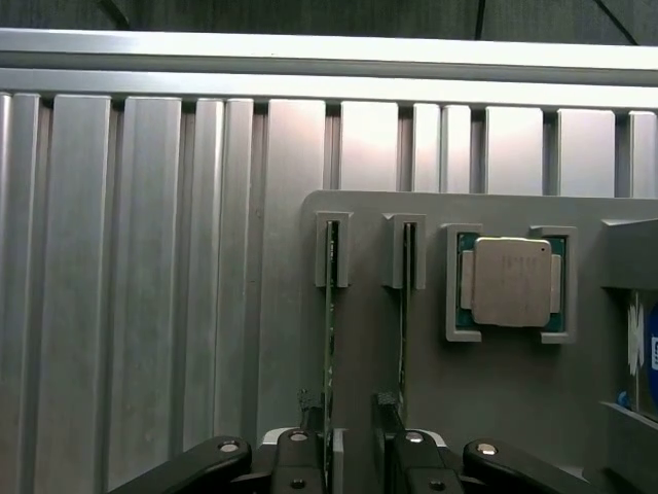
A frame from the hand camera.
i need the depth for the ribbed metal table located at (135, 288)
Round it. 22 centimetres
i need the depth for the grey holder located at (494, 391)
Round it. 21 centimetres
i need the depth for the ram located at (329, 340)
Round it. 19 centimetres
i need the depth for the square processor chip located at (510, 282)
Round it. 20 centimetres
